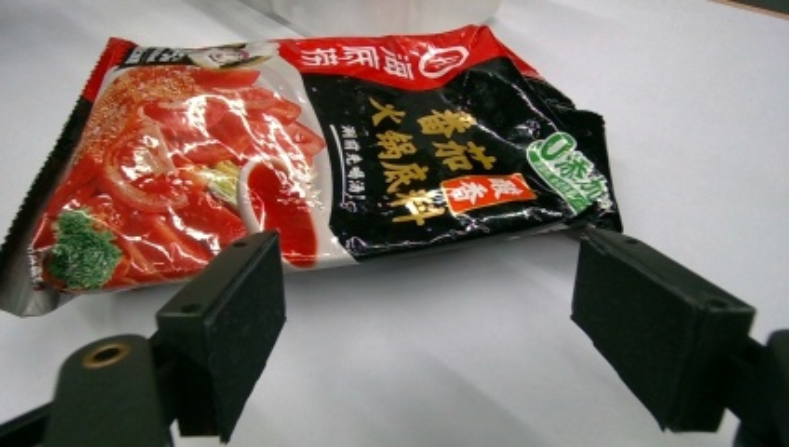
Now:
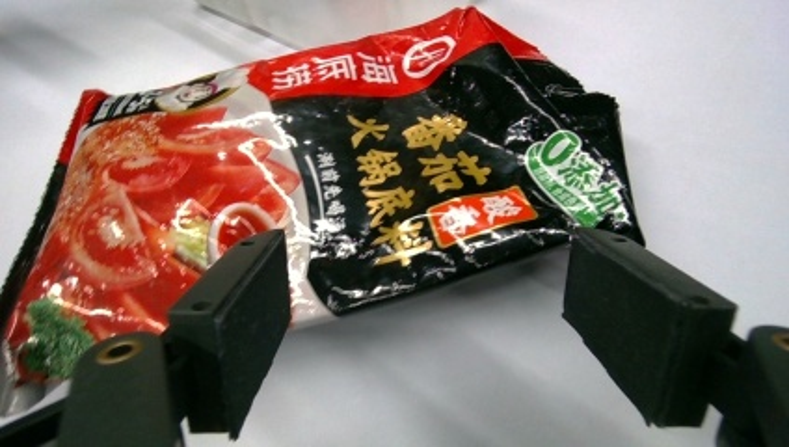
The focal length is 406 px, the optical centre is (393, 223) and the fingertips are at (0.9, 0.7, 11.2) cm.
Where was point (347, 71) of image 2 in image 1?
[371, 60]
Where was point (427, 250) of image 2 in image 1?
[440, 214]
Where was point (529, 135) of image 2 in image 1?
[531, 134]
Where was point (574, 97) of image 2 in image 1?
[568, 111]
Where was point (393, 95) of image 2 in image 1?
[410, 89]
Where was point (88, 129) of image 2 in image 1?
[119, 70]
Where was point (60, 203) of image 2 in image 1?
[87, 132]
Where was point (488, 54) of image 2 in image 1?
[499, 65]
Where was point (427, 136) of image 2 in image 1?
[439, 126]
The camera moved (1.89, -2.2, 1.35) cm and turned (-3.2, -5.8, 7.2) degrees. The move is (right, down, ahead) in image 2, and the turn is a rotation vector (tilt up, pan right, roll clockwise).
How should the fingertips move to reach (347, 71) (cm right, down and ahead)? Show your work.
Match in image 1: (371, 60)
Lens distortion: small
With the camera's turn undone = (371, 60) rotated by (3.2, 5.8, -7.2) degrees = (390, 35)
Parallax in x = 390 − 347 = 43 px
Pixels from centre = 390 − 393 = -3 px
Depth = (focal length × move right − pixels from centre × move ahead) / parallax = (406 × 1.89 − (-3) × 1.35) / 43 = (767.34 − (-4.05)) / 43 = 771.39 / 43 = 17.9 cm
Right of the camera = (x − centre x) × depth / focal length = (347 − 393) × 17.9 / 406 = -2.0 cm
Down from the camera = (y − centre y) × depth / focal length = (71 − 223) × 17.9 / 406 = -6.7 cm
From the fingertips = (right, down, depth) − fingertips = (-2.0, -6.7, 17.9) − (0.9, 0.7, 11.2) = (-2.9, -7.4, 6.7) cm
Would closing now pinch that exact spot? no
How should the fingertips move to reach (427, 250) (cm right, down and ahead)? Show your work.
Match in image 1: (440, 214)
Lens distortion: small
With the camera's turn undone = (440, 214) rotated by (3.2, 5.8, -7.2) degrees = (479, 182)
Parallax in y = 182 − 250 = -68 px
Pixels from centre = 182 − 223 = -41 px
Depth = (focal length × move down − pixels from centre × move ahead) / parallax = (406 × (-2.2) − (-41) × 1.35) / (-68) = (-893.2 − (-55.35)) / (-68) = -837.85 / (-68) = 12.3 cm
Right of the camera = (x − centre x) × depth / focal length = (427 − 393) × 12.3 / 406 = 1.0 cm
Down from the camera = (y − centre y) × depth / focal length = (250 − 223) × 12.3 / 406 = 0.8 cm
From the fingertips = (right, down, depth) − fingertips = (1.0, 0.8, 12.3) − (0.9, 0.7, 11.2) = (0.1, 0.1, 1.1) cm
Would closing now pinch that exact spot? maybe
